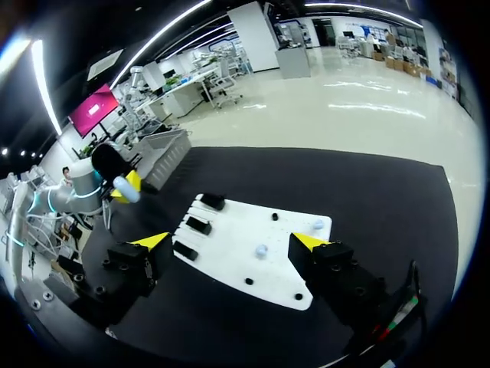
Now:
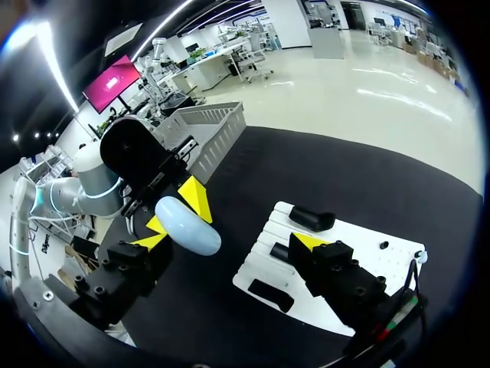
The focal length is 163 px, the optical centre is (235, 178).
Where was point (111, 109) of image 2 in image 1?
[92, 134]
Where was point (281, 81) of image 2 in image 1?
[249, 105]
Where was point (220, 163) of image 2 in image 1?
[170, 175]
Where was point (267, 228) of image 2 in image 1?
[190, 211]
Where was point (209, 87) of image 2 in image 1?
[183, 113]
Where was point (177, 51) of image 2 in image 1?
[155, 78]
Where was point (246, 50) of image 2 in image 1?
[218, 77]
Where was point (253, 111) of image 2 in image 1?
[219, 134]
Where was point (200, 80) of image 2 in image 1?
[175, 107]
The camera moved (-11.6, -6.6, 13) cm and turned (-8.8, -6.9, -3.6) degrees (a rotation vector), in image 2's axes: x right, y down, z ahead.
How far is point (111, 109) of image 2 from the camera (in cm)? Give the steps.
In image 1: (92, 134)
Lens distortion: too large to triangulate
Estimated depth ~ 197.9 cm
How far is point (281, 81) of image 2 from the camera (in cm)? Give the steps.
In image 1: (249, 105)
Lens distortion: too large to triangulate
Estimated depth ~ 227.5 cm
